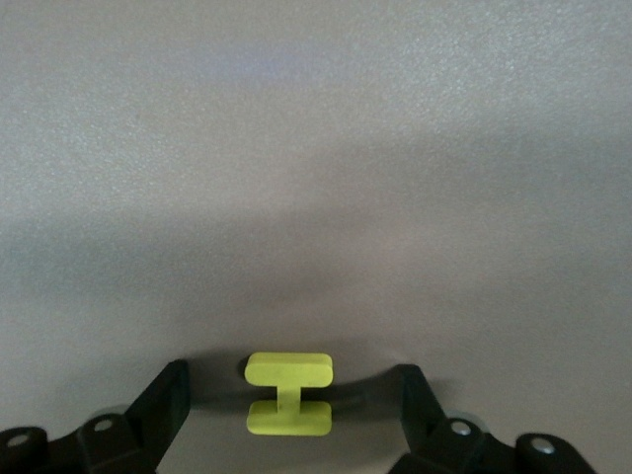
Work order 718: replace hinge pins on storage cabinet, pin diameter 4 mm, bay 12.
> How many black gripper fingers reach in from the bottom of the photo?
There are two black gripper fingers.
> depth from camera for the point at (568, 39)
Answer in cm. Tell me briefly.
Estimated at 11.9 centimetres.
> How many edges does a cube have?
Twelve edges
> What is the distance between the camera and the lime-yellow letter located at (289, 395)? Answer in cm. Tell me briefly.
Close to 13.6 centimetres.
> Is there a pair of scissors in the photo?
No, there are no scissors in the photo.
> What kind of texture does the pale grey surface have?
Fine and speckled
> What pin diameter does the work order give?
4 mm
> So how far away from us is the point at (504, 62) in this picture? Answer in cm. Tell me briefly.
Approximately 12.1 centimetres.
